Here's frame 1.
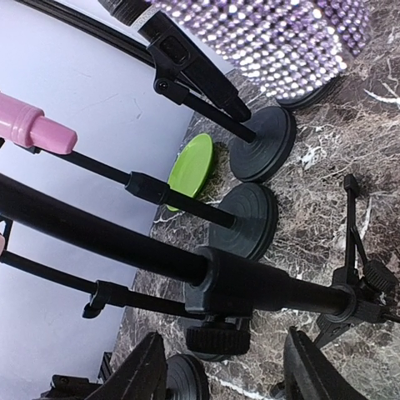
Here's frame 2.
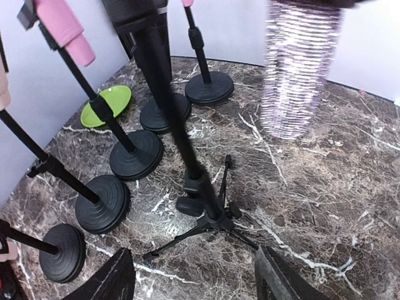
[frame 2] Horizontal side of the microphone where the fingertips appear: right
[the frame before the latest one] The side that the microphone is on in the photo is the left.
